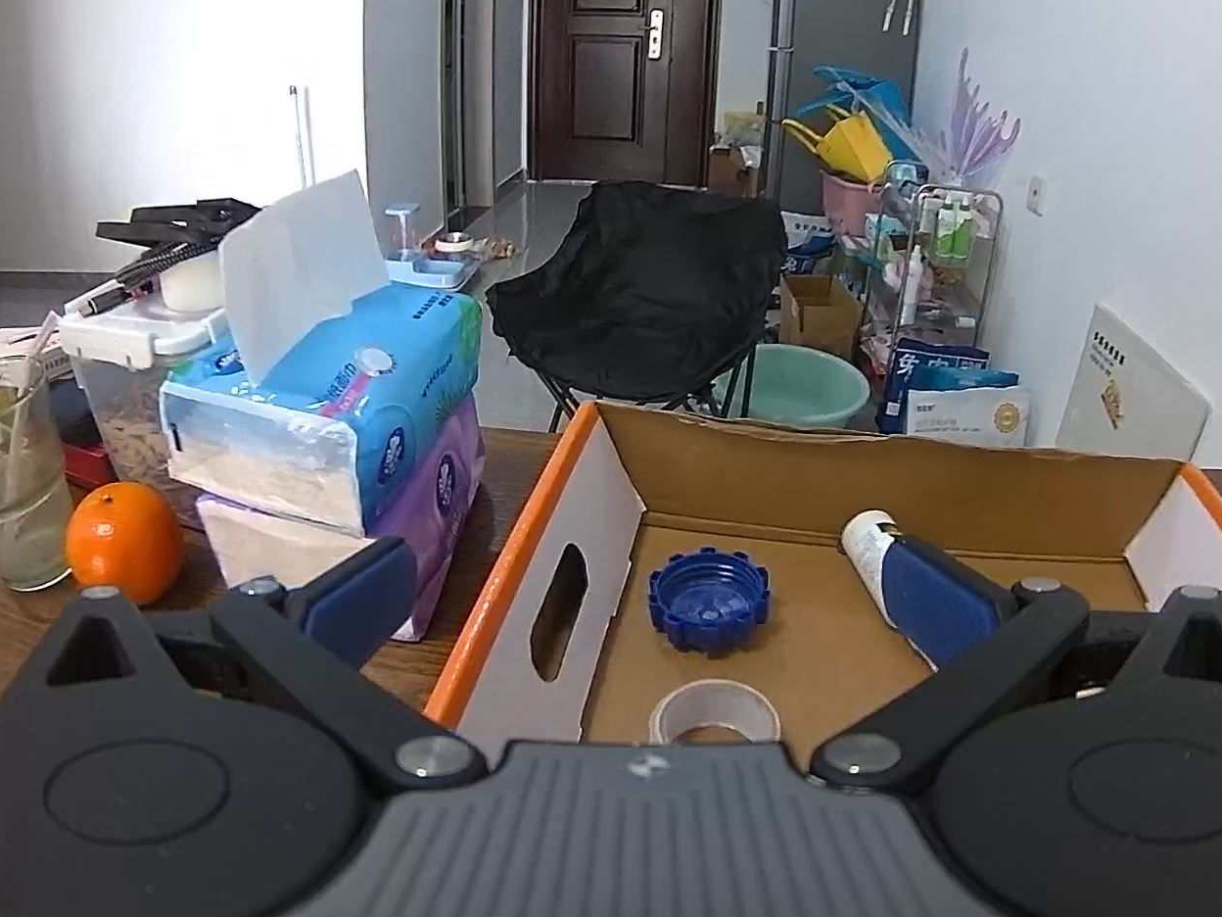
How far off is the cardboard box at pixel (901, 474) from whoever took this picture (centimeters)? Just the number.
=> 34.5
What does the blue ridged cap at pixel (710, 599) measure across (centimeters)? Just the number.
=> 5.3
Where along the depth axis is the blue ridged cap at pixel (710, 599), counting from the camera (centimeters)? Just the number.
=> 30.5
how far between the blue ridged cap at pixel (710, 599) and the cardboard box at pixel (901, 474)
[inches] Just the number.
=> 4.6
